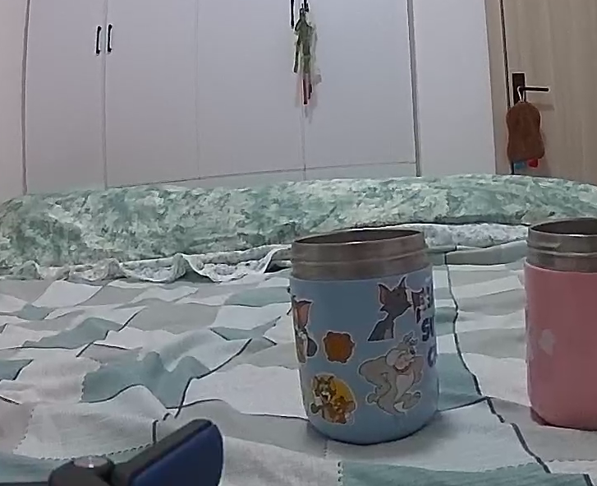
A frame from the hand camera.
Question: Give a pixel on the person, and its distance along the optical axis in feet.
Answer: I don't see any person in this image.

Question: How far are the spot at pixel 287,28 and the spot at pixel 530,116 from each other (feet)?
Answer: 3.4 ft

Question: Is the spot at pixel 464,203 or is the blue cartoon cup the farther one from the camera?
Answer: the spot at pixel 464,203

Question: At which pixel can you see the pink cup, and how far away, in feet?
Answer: 594,324, 1.0 ft

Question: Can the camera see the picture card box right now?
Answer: no

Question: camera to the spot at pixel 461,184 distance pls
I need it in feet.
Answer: 4.0 ft

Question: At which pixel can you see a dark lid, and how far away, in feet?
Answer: There isn't a dark lid in this view.

